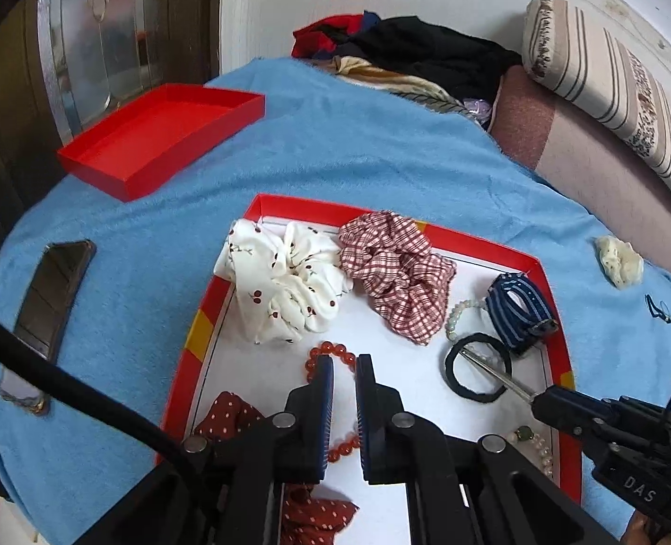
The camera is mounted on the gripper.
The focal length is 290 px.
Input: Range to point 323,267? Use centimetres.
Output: 17.6
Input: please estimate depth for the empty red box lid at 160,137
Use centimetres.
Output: 31.6
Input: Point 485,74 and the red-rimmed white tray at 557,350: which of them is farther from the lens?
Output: point 485,74
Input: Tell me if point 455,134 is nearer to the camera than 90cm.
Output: Yes.
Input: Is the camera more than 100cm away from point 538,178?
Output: No.
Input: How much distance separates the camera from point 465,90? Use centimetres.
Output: 46.7
